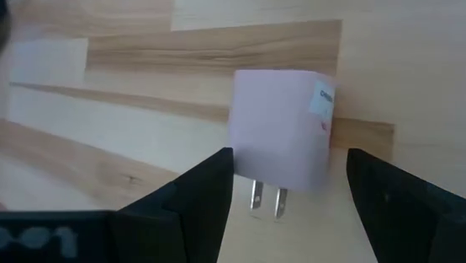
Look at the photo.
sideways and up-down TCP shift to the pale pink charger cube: 0.6 cm to the left; 1.4 cm up
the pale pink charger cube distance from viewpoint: 10.0 cm
